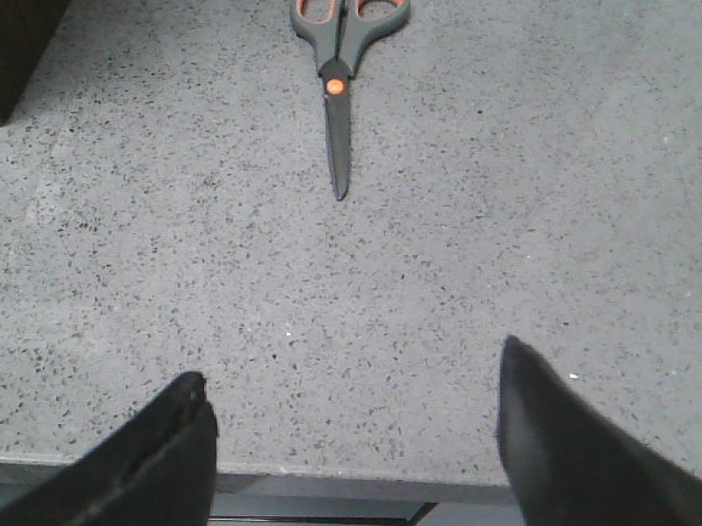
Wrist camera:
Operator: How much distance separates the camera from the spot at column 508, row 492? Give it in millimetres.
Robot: I'd estimate 249mm.
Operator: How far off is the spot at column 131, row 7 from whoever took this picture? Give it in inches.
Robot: Depth: 15.0in.
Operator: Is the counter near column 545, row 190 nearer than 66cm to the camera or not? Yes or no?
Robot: yes
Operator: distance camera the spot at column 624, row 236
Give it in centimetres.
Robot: Its depth is about 32.0cm.
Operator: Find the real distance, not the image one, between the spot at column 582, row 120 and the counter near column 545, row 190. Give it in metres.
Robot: They're about 0.066m apart.
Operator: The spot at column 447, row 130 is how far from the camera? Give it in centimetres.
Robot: About 35.1cm from the camera.
